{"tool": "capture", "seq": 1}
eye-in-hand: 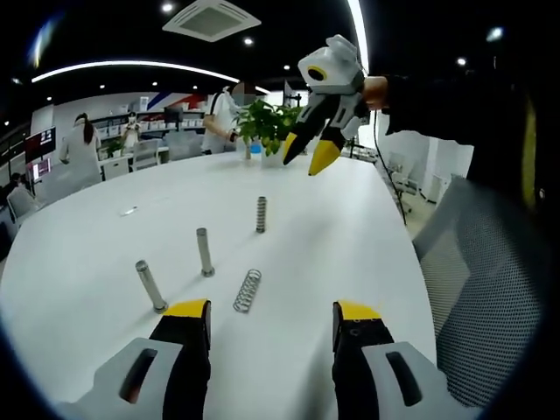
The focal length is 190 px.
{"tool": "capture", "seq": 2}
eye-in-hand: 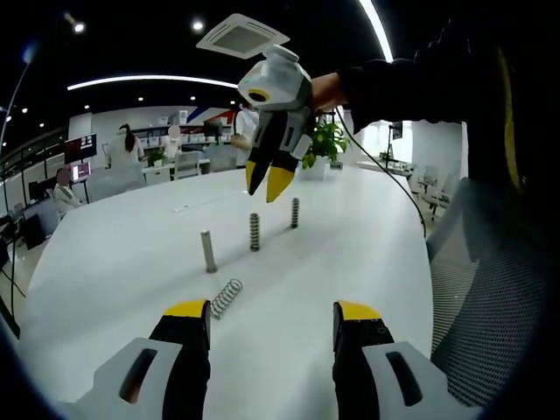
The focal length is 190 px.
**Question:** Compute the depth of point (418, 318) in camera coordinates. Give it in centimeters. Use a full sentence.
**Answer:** The distance from the camera to point (418, 318) comes out to 14 cm.

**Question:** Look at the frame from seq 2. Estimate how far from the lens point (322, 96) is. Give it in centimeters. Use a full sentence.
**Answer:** The estimated depth of point (322, 96) from the camera is 21 cm.

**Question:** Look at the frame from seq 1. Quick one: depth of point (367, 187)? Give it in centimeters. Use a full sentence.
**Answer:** The estimated depth of point (367, 187) from the camera is 65 cm.

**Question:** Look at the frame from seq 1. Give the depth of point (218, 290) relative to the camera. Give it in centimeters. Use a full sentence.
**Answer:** The distance from the camera to point (218, 290) comes out to 18 cm.

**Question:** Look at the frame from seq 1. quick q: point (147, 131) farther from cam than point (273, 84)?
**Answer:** No

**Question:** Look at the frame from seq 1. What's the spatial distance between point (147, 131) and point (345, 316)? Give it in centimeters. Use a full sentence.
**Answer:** The Euclidean distance from point (147, 131) to point (345, 316) measures 577 cm.

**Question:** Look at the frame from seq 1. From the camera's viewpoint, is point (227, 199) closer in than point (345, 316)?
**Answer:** No

